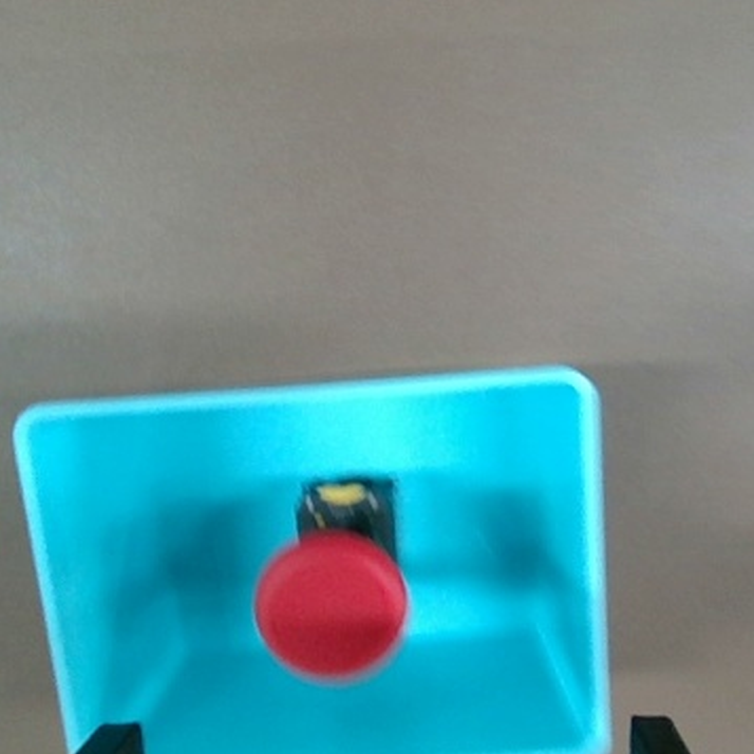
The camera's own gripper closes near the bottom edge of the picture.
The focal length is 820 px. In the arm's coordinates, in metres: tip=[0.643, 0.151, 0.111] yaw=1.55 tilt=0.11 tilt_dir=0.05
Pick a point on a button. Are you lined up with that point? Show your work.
Button: pixel (330, 611)
Spot straight below the gripper: (401, 642)
Offset right in the image ~ -0.017 m
Offset up in the image ~ 0.009 m
Image right, in the arm's axes = (cos(yaw), sin(yaw)) = (cos(1.55), sin(1.55)) = (0.021, 1.000)
Image up, in the arm's axes = (-sin(yaw), cos(yaw)) = (-1.000, 0.021)
Move = offset right * image right + offset up * image up = -0.017 * (0.021, 1.000) + 0.009 * (-1.000, 0.021) = (-0.009, -0.017) m
Goal = tip + move = (0.643, 0.151) + (-0.009, -0.017) = (0.634, 0.134) m
Distance to move = sqrt((-0.009)**2 + (-0.017)**2) = 0.019 m
Lined up (within 0.02 m)? 0.019 < 0.02, so yes
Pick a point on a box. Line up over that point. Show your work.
Box: pixel (47, 548)
Spot straight below the gripper: (401, 642)
Offset right in the image ~ -0.091 m
Offset up in the image ~ 0.024 m
Image right, in the arm's axes = (cos(yaw), sin(yaw)) = (cos(1.55), sin(1.55)) = (0.021, 1.000)
Image up, in the arm's axes = (-sin(yaw), cos(yaw)) = (-1.000, 0.021)
Move = offset right * image right + offset up * image up = -0.091 * (0.021, 1.000) + 0.024 * (-1.000, 0.021) = (-0.026, -0.090) m
Goal = tip + move = (0.643, 0.151) + (-0.026, -0.090) = (0.617, 0.061) m
Distance to move = sqrt((-0.026)**2 + (-0.090)**2) = 0.094 m
Lined up before moving (within 0.02 m)? 0.094 >= 0.02, so no
